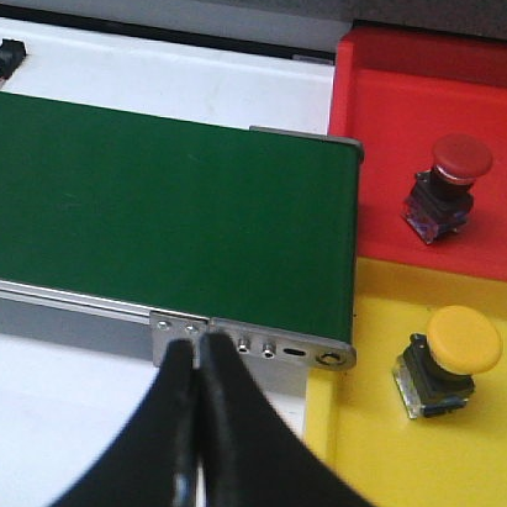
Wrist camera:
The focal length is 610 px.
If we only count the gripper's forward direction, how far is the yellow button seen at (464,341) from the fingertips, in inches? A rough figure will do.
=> 7 in
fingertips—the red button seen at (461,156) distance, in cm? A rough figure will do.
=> 33 cm
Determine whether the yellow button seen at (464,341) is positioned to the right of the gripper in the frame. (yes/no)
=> Yes
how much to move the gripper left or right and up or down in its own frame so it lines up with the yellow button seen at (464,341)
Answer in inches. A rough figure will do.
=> Right 5 in, down 4 in
